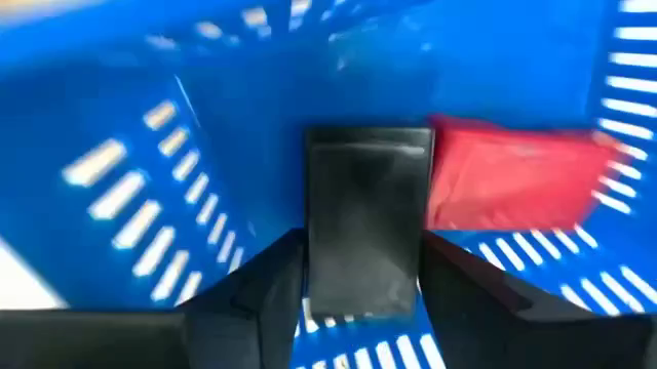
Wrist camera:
[request] Check the distance from my fingertips to the dark block at <368, 163>. Report lengths in centimeters. Answer in JSON.
[reply] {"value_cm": 3.0}
[request] Check the distance from my fingertips to the red block at <516, 177>. Report lengths in centimeters. Answer in JSON.
[reply] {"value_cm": 6.9}
